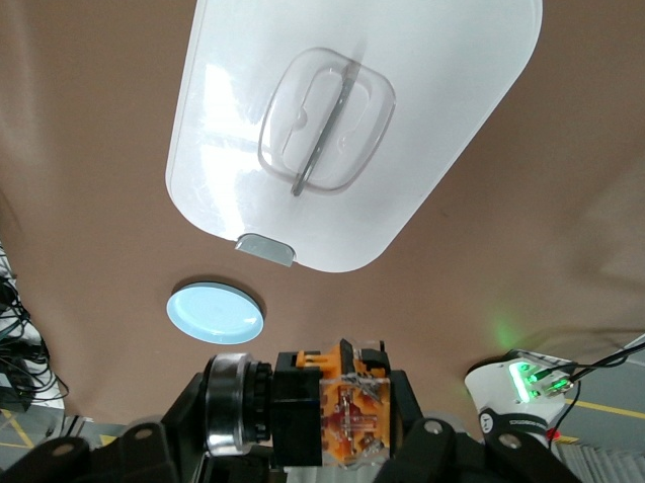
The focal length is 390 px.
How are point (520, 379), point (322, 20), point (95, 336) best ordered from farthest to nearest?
point (95, 336), point (520, 379), point (322, 20)

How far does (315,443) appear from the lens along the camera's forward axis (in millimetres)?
130

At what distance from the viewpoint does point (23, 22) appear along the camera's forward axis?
17.01 inches

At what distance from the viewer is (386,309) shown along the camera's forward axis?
73.8 cm

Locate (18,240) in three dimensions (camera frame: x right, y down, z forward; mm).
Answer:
(-523, -2, 672)

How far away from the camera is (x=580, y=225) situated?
0.58 metres

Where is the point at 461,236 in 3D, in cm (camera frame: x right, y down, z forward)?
(21.5, -0.8, 60.5)

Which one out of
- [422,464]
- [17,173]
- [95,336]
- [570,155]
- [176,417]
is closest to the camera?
[422,464]

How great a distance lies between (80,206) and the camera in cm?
60.8

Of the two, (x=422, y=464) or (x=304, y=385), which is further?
(x=304, y=385)

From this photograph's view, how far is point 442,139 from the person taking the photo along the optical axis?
0.33 m

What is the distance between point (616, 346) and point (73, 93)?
1049mm

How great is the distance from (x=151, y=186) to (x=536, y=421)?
805 mm

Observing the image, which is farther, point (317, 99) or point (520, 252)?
point (520, 252)

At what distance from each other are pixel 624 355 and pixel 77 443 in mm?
999

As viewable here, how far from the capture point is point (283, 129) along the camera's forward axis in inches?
13.16

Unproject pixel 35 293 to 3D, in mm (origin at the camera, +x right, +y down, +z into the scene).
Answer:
(-569, 103, 775)

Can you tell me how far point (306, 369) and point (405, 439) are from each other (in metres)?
0.04

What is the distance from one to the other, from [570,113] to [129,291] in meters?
0.77

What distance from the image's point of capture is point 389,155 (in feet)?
1.13

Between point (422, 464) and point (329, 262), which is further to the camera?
point (329, 262)

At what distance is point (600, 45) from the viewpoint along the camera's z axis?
1.365ft

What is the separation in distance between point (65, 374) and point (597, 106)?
1.25m
